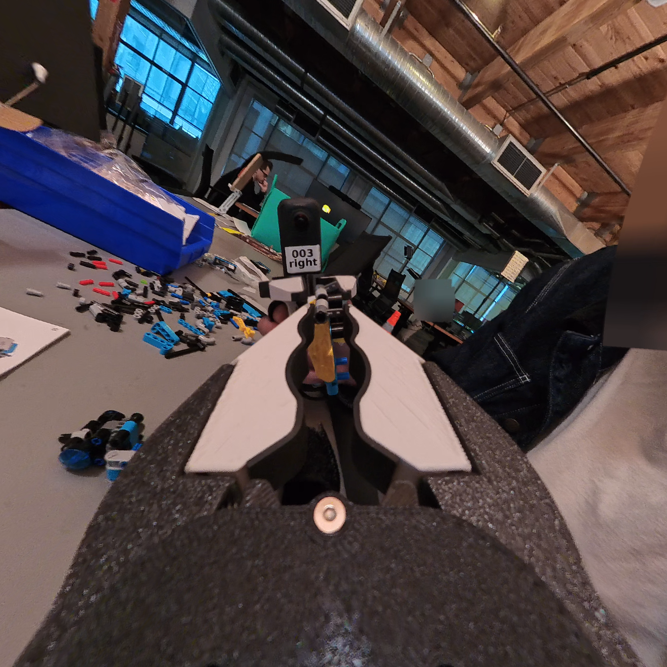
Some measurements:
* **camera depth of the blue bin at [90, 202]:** 15.8 in.
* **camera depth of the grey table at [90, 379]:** 9.0 in.
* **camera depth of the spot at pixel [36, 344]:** 9.0 in.
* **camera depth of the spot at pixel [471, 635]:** 1.5 in.
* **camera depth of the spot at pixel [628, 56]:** 86.0 in.
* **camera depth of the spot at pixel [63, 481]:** 6.4 in.
